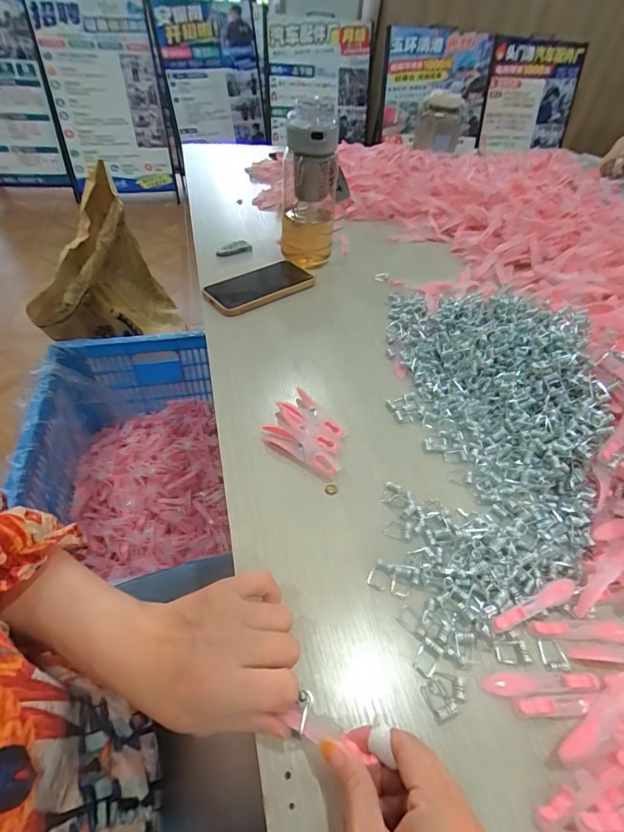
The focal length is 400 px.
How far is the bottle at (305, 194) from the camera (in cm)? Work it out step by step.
Edges: (315, 95), (307, 270)
True size across the line of sight ≈ 25.8 cm
Apparent size = √((315 − 307)² + (270 − 95)²) = 175 px
Depth = focal length × true size / apparent size = 400 × 25.8 / 175 = 59.0 cm
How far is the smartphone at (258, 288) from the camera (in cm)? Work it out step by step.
Edges: (211, 304), (308, 272)
True size across the line of sight ≈ 14.9 cm
Apparent size = √((308 − 211)² + (304 − 272)²) = 102 px
Depth = focal length × true size / apparent size = 400 × 14.9 / 102 = 58.4 cm
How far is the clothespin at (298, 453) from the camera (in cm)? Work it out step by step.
Edges: (264, 426), (338, 471)
True size across the line of sight ≈ 8.4 cm
Apparent size = √((338 − 264)² + (471 − 426)²) = 87 px
Depth = focal length × true size / apparent size = 400 × 8.4 / 87 = 38.6 cm
